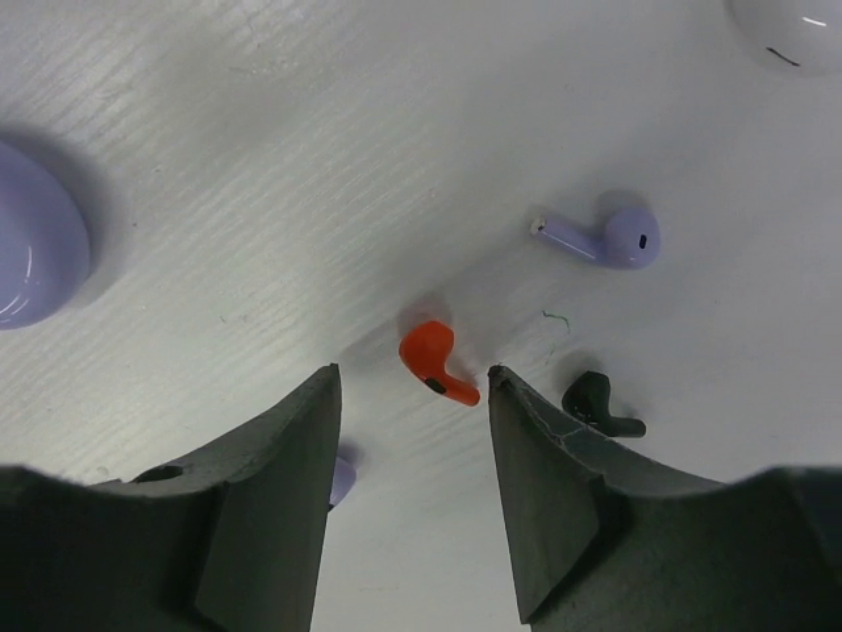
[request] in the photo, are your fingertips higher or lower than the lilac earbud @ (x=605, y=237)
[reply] In the photo, the fingertips appear lower than the lilac earbud @ (x=605, y=237).
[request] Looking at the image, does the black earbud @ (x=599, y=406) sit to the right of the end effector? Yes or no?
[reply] yes
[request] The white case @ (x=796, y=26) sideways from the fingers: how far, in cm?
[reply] Best guess: 7.8 cm to the right.
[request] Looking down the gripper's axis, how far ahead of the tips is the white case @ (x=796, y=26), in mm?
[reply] 30 mm from the fingertips.
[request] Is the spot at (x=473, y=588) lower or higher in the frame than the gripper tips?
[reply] The spot at (x=473, y=588) is lower in the frame.
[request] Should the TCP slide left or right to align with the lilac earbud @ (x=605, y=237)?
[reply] Looks like right.
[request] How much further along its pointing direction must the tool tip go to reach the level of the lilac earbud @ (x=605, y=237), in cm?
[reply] Close to 1.8 cm.
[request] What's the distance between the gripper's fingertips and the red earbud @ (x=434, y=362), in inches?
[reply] 0.3 in, roughly.
